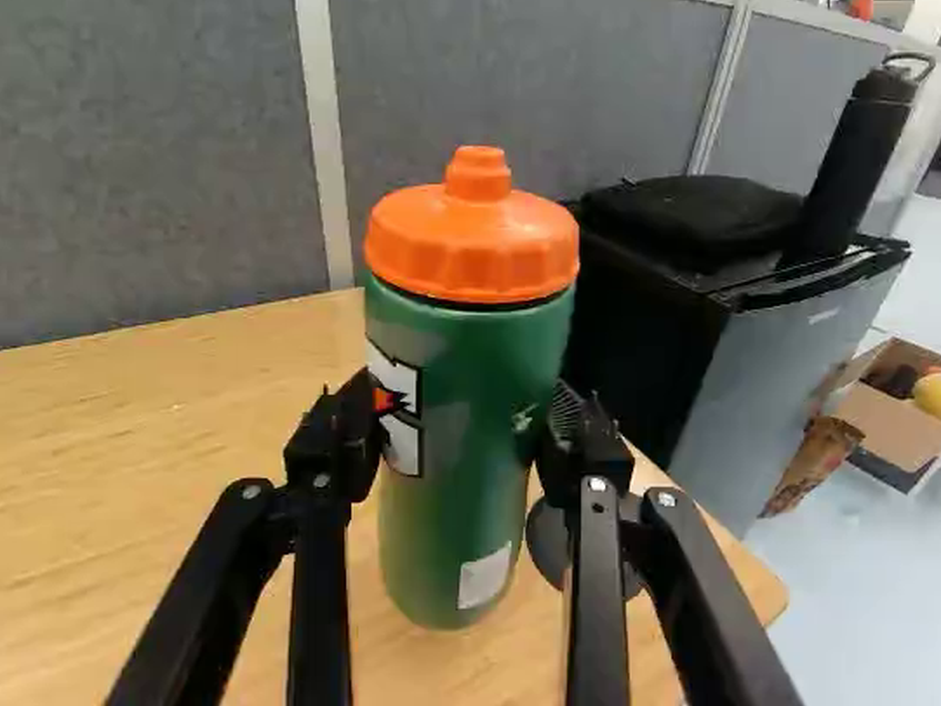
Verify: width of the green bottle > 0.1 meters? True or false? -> false
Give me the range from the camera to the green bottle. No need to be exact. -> 0.11 meters
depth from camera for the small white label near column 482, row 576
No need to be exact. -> 0.18 meters
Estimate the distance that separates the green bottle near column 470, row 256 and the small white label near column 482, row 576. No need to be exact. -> 0.15 meters
